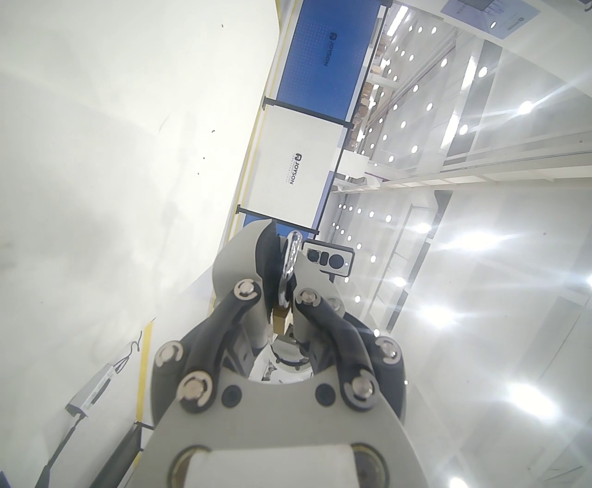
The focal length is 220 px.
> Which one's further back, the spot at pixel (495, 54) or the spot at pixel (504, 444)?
The spot at pixel (495, 54)
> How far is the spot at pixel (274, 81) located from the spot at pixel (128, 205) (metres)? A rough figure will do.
3.1 m
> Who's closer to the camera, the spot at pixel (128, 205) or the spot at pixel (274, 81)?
The spot at pixel (128, 205)
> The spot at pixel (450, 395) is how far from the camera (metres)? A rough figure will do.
3.3 m
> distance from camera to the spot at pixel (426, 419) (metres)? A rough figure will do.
3.6 m
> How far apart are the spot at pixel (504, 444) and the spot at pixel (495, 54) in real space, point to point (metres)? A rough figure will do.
5.7 m
